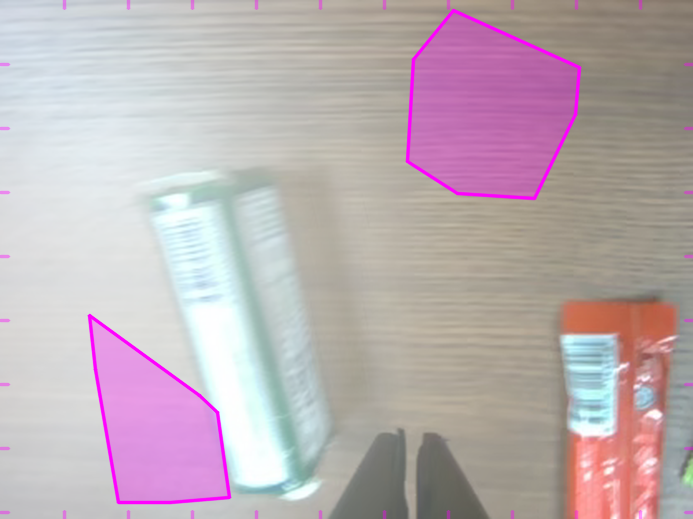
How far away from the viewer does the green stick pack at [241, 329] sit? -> 14.8 cm.
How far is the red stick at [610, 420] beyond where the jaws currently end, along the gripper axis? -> 6.4 cm.
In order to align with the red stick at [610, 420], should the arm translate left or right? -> Right.
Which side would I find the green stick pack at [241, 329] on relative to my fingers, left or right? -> Left.
